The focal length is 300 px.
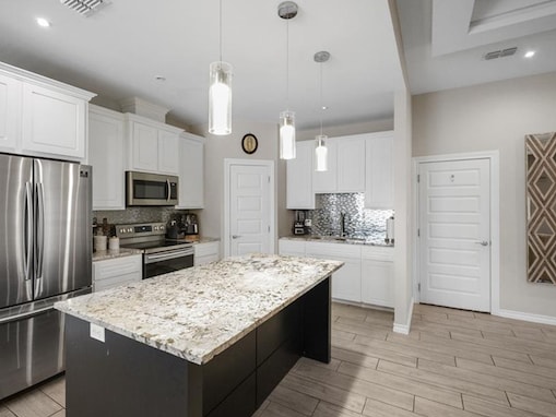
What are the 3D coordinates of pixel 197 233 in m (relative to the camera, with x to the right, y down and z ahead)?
(-1.26, 0.38, 4.57)

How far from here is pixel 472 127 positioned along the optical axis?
4.01 metres

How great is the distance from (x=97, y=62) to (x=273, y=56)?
160cm

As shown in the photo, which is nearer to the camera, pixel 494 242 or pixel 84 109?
pixel 84 109

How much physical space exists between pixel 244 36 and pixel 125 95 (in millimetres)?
1953

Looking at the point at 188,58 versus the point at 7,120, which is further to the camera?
the point at 188,58

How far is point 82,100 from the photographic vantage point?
2.65 m

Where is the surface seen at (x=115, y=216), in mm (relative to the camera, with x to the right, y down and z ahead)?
(-2026, 103, 3604)

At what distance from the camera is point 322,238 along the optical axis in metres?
4.66

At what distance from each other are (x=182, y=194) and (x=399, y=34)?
10.4ft

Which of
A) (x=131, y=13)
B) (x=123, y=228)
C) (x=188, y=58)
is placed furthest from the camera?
(x=123, y=228)

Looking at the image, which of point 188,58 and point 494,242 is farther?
point 494,242

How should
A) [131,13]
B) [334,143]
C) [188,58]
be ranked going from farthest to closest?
[334,143] → [188,58] → [131,13]

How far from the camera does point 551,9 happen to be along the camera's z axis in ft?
8.01

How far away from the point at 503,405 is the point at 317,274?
158 cm

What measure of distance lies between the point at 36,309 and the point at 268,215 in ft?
10.2

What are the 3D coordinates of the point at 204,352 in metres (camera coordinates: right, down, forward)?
(-0.25, 0.48, 0.98)

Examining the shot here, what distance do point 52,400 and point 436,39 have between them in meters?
4.25

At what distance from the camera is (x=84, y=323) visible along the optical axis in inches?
54.4

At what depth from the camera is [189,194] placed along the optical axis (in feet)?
14.3

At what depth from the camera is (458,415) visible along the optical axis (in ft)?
6.72

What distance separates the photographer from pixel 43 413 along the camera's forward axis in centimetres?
193

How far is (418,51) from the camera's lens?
314 cm
